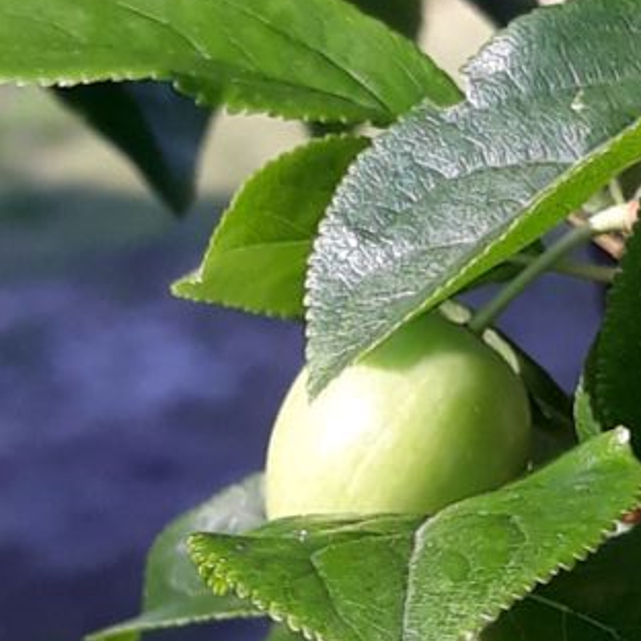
Measured along its longest side, the green unripe plum is about 0.03m.
The range from the camera to the serrated green leaf at [514, 155] is 0.29m.
